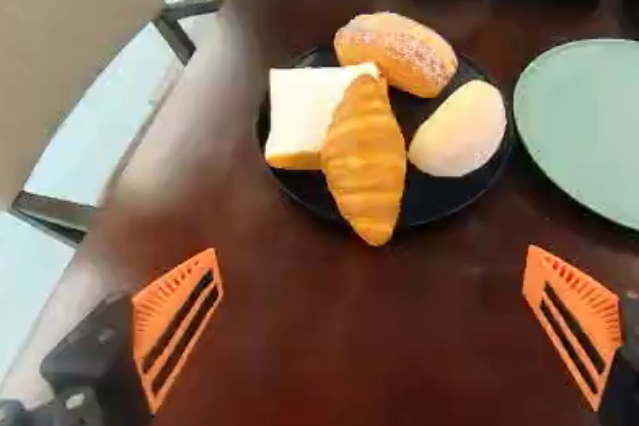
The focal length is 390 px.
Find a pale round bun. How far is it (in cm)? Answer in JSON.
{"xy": [460, 129], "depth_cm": 33.9}
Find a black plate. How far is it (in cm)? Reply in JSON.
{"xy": [444, 199], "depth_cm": 34.7}
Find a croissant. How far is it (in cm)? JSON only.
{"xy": [367, 164], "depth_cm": 29.6}
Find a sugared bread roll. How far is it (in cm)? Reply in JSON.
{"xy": [393, 53], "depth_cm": 39.6}
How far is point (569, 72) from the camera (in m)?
0.440
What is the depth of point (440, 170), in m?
0.345
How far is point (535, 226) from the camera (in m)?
0.343
